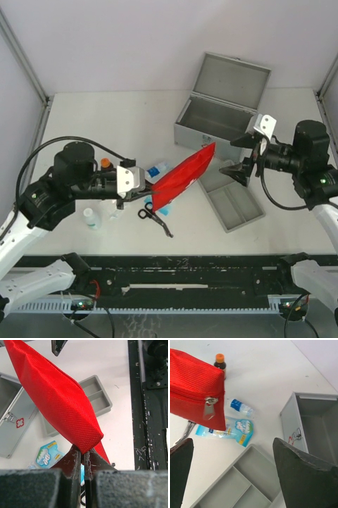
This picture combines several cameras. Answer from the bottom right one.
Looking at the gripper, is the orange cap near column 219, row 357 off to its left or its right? left
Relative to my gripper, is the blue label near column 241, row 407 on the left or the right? right
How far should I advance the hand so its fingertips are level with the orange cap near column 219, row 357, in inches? 15.9 in
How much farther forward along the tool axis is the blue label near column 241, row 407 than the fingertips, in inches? 10.6 in
